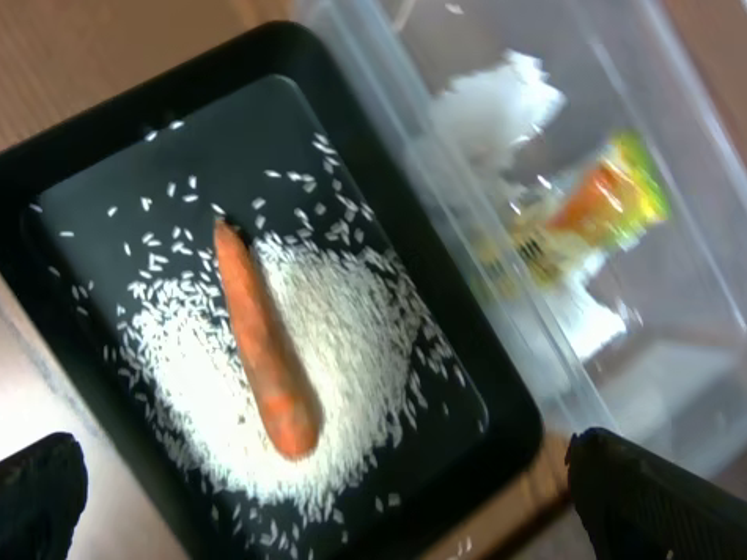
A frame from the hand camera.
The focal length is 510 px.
Figure out if the end effector must move up or down in its own image frame to point at the black tray @ (268, 73). Reply in plain English.
Direction: up.

Would the carrot @ (275, 373) remain out ahead of the end effector after it moves 400 mm forward? (yes/no)
No.

In gripper-forward terms, how far away is the black tray @ (268, 73) from the tips? Reply in plain English.
I'd say 241 mm.

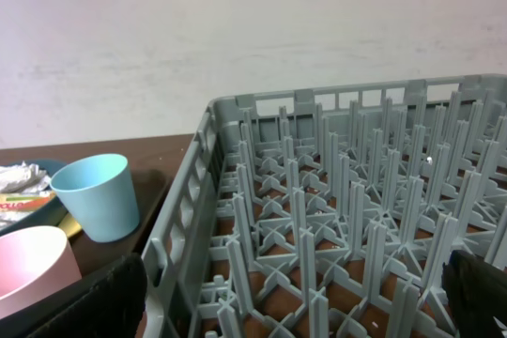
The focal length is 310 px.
Would the pinkish-white cup @ (34, 264) remain out ahead of the end effector after it moves 50 mm forward? (yes/no)
Yes.

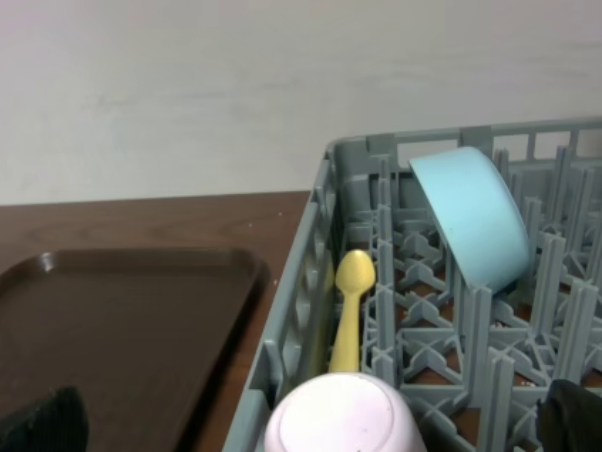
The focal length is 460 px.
Would the pale blue bowl @ (471, 201) remain out ahead of the end effector after it moves 90 mm forward? (yes/no)
Yes.

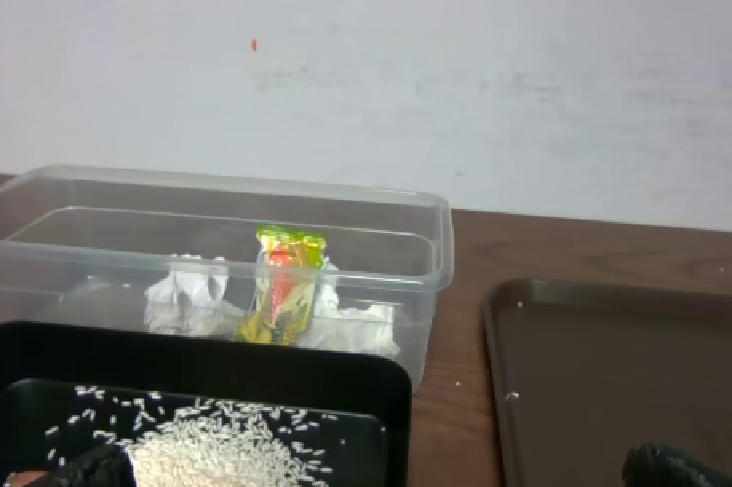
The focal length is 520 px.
Would the brown serving tray @ (731, 377) remain out ahead of the end effector after it moves 430 mm forward? (yes/no)
No.

